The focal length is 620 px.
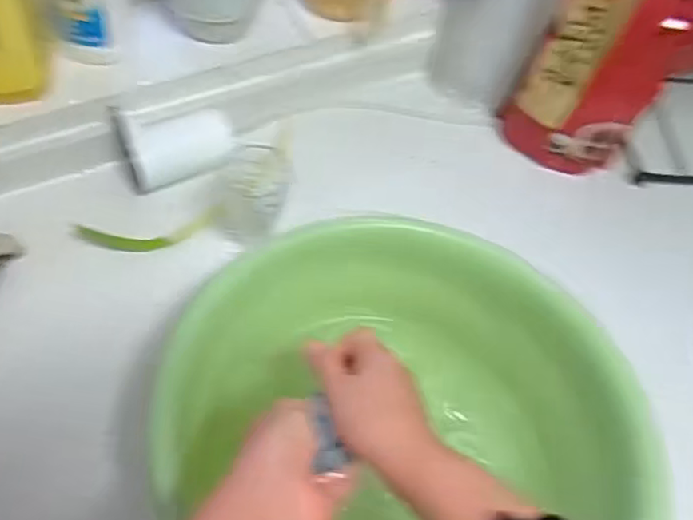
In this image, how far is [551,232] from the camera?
2.762 feet

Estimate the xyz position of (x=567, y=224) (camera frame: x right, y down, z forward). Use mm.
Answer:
(269, -43, 829)

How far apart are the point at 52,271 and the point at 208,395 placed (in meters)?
0.234

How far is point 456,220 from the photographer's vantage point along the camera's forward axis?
0.895m

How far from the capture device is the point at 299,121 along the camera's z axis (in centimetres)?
87.4

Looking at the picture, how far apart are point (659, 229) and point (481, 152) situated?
0.223 meters

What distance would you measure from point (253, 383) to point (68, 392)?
0.555 ft

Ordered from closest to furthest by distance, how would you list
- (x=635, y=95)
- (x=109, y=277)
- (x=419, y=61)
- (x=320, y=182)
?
(x=109, y=277)
(x=635, y=95)
(x=419, y=61)
(x=320, y=182)

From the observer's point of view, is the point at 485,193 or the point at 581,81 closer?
the point at 581,81

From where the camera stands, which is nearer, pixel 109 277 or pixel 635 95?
pixel 109 277

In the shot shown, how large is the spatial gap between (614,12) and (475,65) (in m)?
0.174

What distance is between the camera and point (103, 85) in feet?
2.197

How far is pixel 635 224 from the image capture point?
788 millimetres

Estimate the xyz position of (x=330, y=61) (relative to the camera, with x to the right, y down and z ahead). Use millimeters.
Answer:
(-24, -241, 775)

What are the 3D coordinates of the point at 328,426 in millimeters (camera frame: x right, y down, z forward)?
(-12, 102, 379)

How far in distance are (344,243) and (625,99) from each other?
1.164 feet

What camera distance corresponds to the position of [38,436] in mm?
506

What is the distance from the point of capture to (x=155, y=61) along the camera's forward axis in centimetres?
68.7

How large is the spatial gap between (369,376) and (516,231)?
52.3 cm

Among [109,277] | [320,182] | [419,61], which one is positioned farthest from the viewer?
[320,182]

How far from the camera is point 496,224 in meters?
0.876

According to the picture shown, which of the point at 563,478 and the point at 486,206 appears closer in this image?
the point at 563,478

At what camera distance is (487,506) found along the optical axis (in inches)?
12.14
